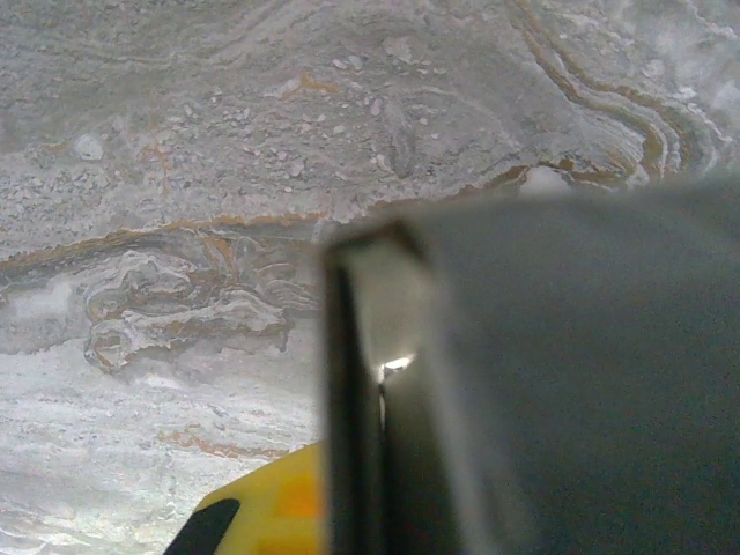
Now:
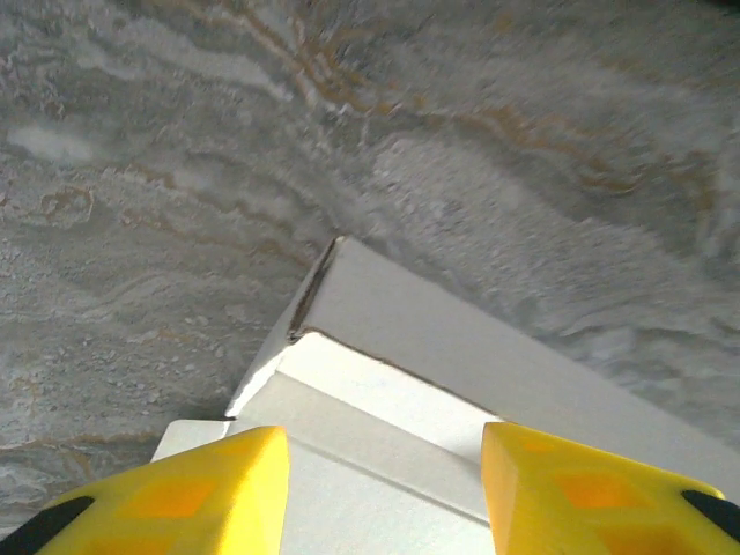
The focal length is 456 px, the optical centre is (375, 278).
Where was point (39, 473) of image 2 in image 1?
[180, 260]
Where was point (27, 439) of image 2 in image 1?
[163, 222]
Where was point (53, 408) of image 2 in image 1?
[186, 184]
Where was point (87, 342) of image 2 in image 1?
[216, 98]
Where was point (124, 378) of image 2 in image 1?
[262, 145]
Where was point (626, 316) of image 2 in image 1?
out of view
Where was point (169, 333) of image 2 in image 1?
[313, 82]
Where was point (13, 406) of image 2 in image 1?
[144, 182]
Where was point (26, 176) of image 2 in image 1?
out of view
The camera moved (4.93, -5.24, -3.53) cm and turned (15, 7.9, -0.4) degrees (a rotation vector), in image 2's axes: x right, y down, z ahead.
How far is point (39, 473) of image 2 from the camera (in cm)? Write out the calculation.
In image 1: (180, 260)
Lens distortion: small
Without the rotation = (180, 260) rotated by (-15, -7.9, 0.4) degrees = (94, 383)
Disparity in y = 383 - 473 = -90 px
Pixels from centre = 383 - 278 = 105 px
Depth = (focal length * move down - pixels from centre * move ahead) / disparity = (456 * (-5.24) - 105 * (-3.53)) / (-90) = (-2389.44 - (-370.65)) / (-90) = -2018.79 / (-90) = 22.4 cm
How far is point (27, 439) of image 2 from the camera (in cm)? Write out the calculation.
In image 1: (163, 222)
Lens distortion: small
Without the rotation = (163, 222) rotated by (-15, -7.9, 0.4) degrees = (80, 341)
Disparity in y = 341 - 439 = -98 px
Pixels from centre = 341 - 278 = 63 px
Depth = (focal length * move down - pixels from centre * move ahead) / disparity = (456 * (-5.24) - 63 * (-3.53)) / (-98) = (-2389.44 - (-222.39)) / (-98) = -2167.05 / (-98) = 22.1 cm
